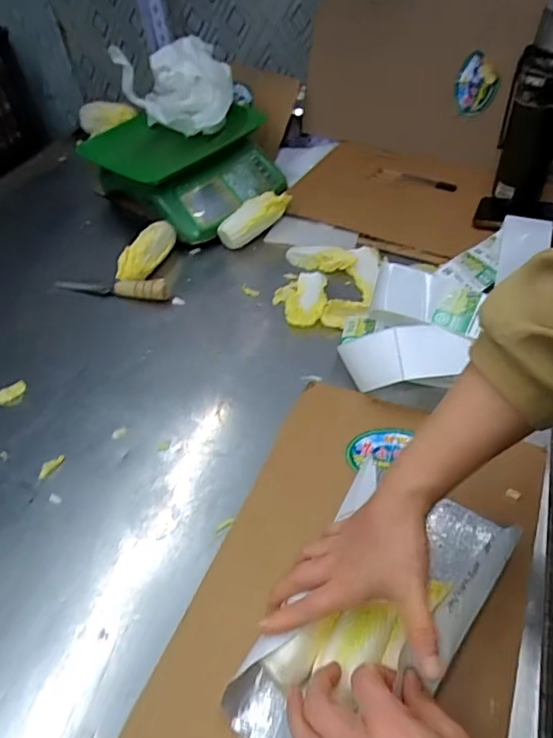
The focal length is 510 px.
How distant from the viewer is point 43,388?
2.139ft

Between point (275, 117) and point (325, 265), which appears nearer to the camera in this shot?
point (325, 265)

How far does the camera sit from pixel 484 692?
391 mm

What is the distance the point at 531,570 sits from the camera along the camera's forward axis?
1.501 ft

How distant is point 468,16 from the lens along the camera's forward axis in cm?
83.7

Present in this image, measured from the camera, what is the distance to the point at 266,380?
0.650 metres

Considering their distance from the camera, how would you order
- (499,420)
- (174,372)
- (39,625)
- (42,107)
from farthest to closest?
1. (42,107)
2. (174,372)
3. (39,625)
4. (499,420)

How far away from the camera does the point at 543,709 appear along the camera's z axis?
0.384m

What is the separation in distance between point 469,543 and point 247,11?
1.005 meters

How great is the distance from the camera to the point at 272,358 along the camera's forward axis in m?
0.671

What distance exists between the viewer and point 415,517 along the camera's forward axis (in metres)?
0.346

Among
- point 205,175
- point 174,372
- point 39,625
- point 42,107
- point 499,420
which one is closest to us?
point 499,420

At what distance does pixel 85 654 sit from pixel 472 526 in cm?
36.6

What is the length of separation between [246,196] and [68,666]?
0.714 metres

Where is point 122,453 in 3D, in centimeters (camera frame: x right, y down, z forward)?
(-17.5, 9.6, 58.1)

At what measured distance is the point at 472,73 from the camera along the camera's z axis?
83.4cm

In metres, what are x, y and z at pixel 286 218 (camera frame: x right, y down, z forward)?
(0.016, -0.247, 0.837)

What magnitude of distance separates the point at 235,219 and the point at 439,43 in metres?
0.502

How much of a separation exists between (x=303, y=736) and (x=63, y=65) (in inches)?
53.67

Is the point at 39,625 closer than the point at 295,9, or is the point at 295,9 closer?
the point at 39,625

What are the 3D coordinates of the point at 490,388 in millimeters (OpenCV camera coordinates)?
(139, 13, 331)

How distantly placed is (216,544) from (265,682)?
129 millimetres

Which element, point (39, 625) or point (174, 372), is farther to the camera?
point (174, 372)
